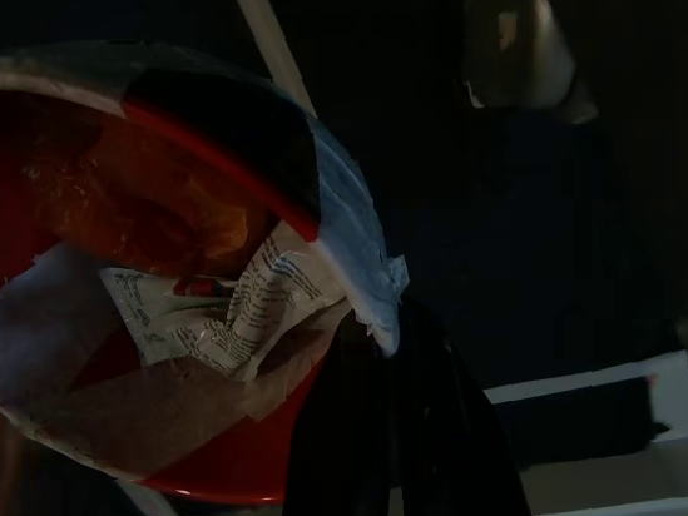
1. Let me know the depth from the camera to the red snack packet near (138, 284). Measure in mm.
150
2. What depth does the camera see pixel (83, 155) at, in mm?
131
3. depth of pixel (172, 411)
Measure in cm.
14.9
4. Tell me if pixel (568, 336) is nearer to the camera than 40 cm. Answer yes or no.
No
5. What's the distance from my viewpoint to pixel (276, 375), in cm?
15.1
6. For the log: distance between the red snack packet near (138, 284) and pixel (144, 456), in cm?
4.7
